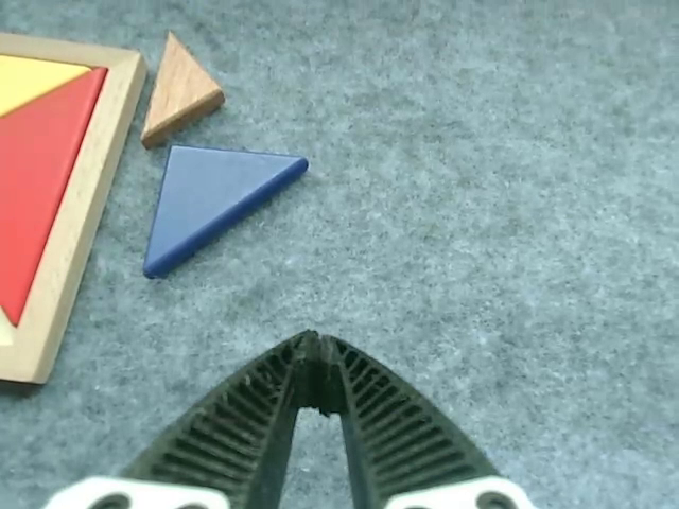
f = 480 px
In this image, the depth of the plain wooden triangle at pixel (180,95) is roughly 17 centimetres.
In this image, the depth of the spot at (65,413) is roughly 14 centimetres.
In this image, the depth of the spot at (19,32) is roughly 19 centimetres.
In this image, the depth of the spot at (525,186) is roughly 18 centimetres.
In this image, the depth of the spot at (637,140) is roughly 19 centimetres.
